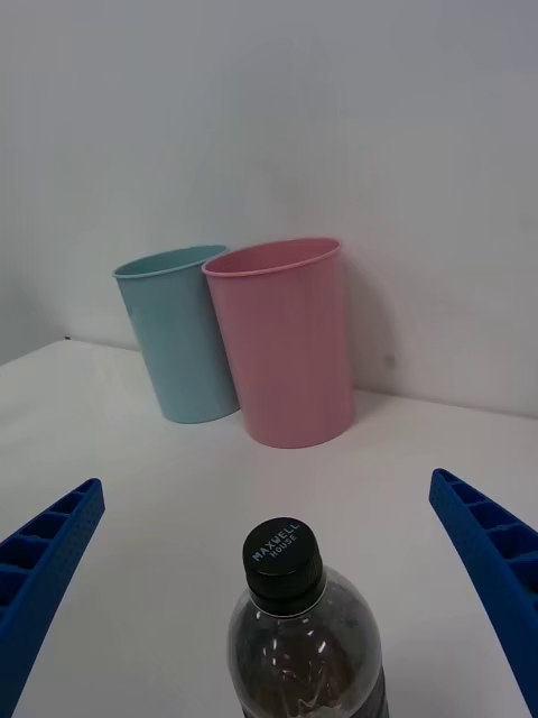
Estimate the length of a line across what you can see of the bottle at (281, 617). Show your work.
Actual size ≈ 6.1 cm
Edges: (232, 617), (372, 617)
Size in the image = 372 - 232 = 140 px
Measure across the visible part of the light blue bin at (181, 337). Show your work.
Actual size ≈ 26.4 cm
Edges: (169, 252), (200, 422)
Size in the image = √((200 - 169)² + (422 - 252)²) = 173 px
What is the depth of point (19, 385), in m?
0.888
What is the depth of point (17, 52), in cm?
76.4
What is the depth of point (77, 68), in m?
0.695
